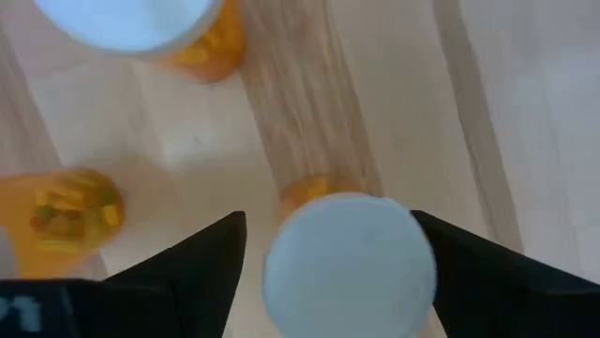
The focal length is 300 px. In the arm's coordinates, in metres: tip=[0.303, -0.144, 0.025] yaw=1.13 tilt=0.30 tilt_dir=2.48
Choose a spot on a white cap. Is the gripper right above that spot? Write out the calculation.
White cap: at (349, 282)
Going straight down, the gripper lands at: (330, 225)
Gap right in the image: about 0.000 m
Gap up in the image: about -0.007 m
Image right, in the arm's axes = (cos(yaw), sin(yaw)) = (cos(1.13), sin(1.13)) = (0.427, 0.904)
Image up, in the arm's axes = (-sin(yaw), cos(yaw)) = (-0.904, 0.427)
Move = gap right * image right + gap up * image up = 0.000 * (0.427, 0.904) + (-0.007) * (-0.904, 0.427) = (0.006, -0.003) m
New position = tip + move = (0.303, -0.144) + (0.006, -0.003) = (0.309, -0.147) m
Length of the move = sqrt(0.006^2 + (-0.003)^2) = 0.007 m
Lined up (within 0.02 m)? 0.007 < 0.02, so yes
